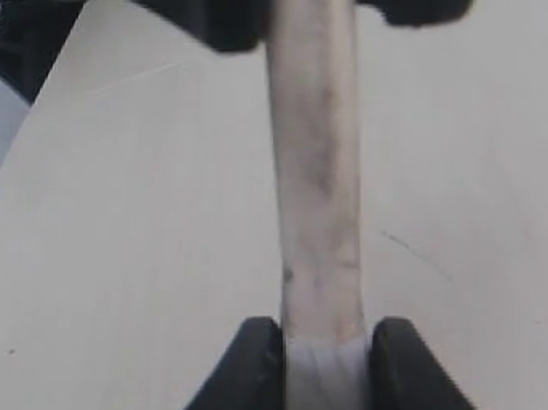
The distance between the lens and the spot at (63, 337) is 0.518 m.
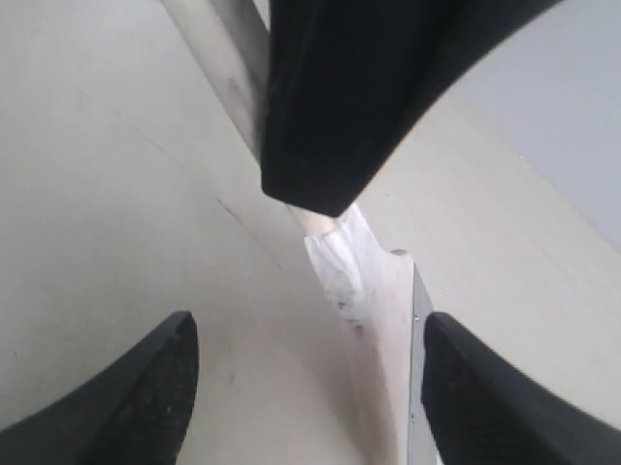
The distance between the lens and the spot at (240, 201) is 0.300 m.
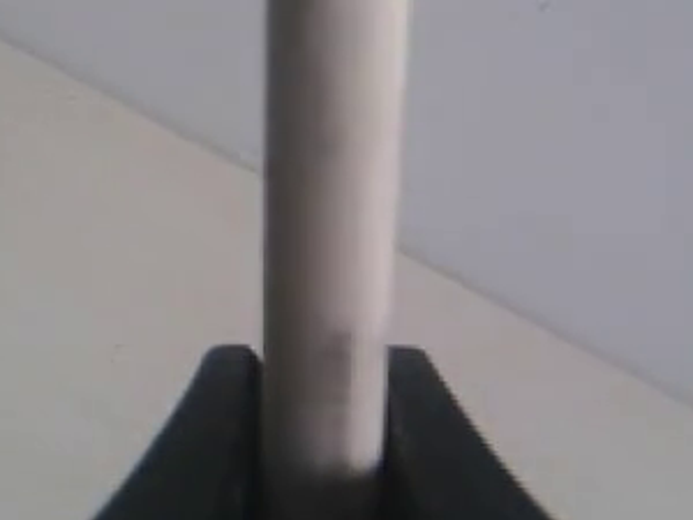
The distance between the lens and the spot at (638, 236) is 0.456 m.
